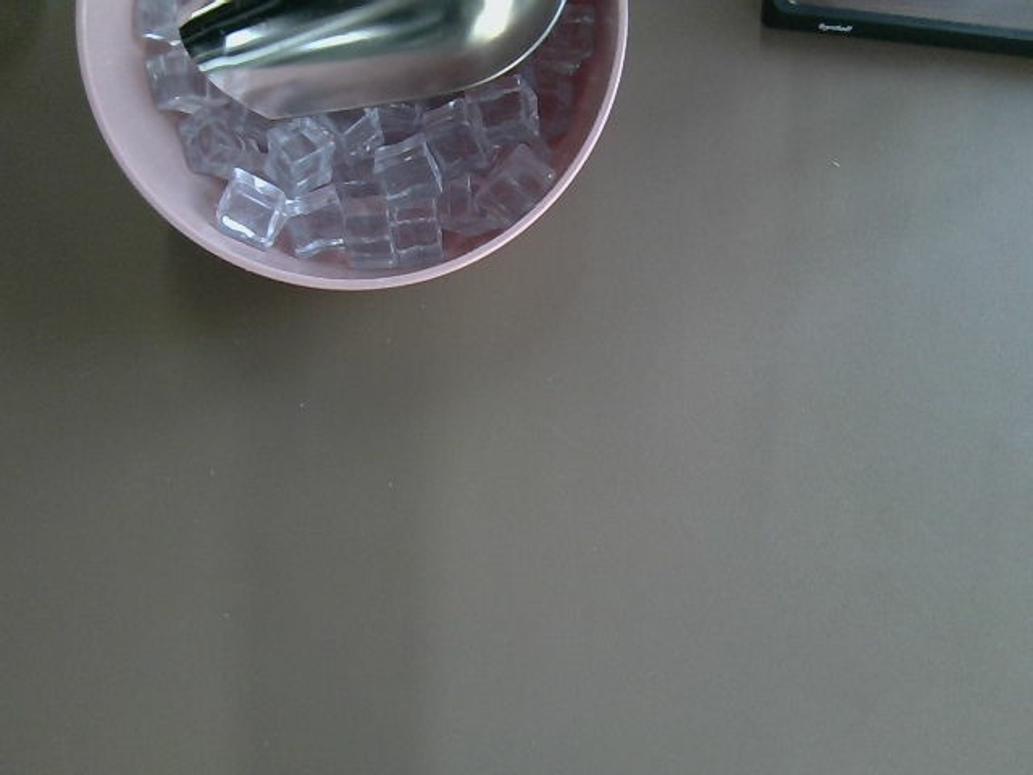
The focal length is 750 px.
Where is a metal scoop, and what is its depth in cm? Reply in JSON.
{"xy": [288, 57], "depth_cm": 28.7}
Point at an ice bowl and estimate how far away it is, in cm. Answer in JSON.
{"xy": [141, 138], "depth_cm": 29.1}
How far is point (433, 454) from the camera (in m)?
0.366
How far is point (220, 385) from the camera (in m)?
0.366
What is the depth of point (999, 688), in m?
0.366
